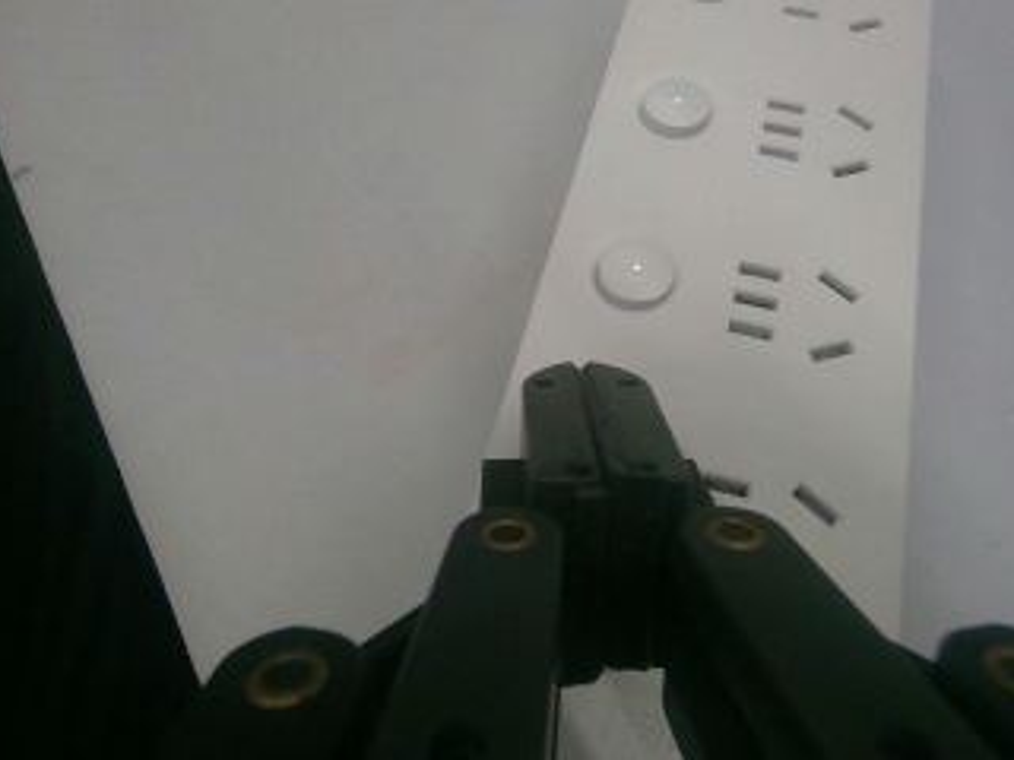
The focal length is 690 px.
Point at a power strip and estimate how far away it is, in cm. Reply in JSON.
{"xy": [727, 283], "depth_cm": 12.3}
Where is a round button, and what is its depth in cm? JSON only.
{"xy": [676, 102], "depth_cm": 14.1}
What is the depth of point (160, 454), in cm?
14.6
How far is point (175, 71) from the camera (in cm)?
19.4
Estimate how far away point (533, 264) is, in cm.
16.5
